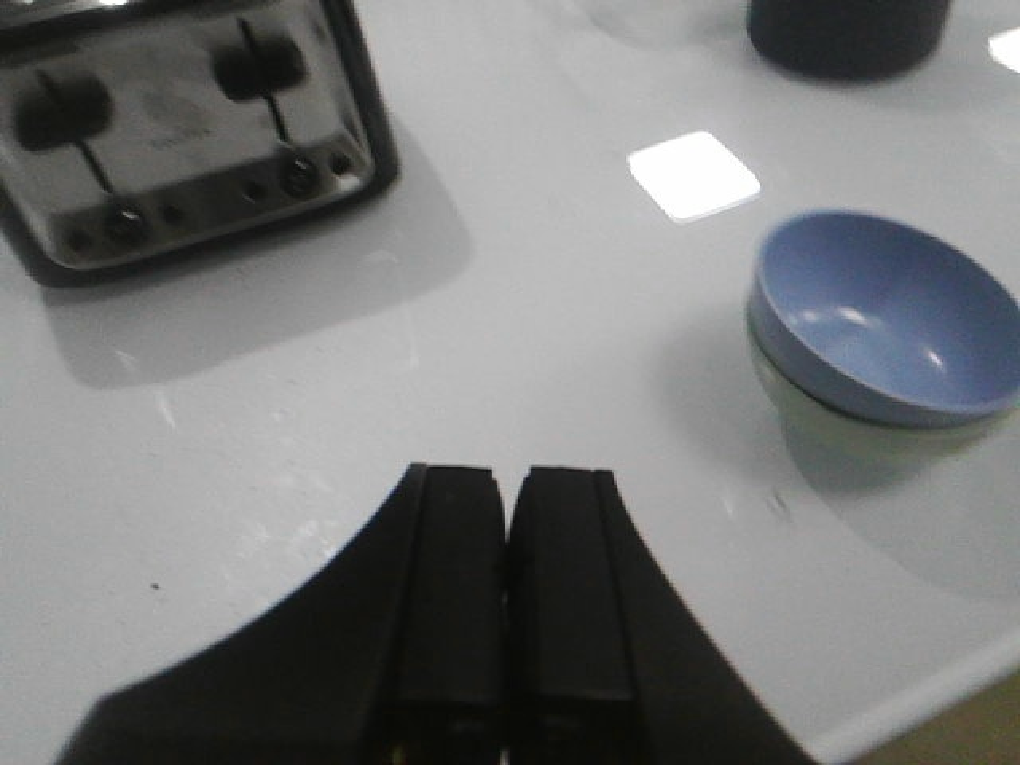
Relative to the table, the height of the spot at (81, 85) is 0.142 m.
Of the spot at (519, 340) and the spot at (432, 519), the spot at (519, 340) is lower.
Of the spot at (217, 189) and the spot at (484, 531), the spot at (484, 531) is higher.
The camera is 0.349 m above the table.
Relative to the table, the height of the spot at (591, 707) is 0.273 m.
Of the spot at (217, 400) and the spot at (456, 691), the spot at (217, 400) is lower.
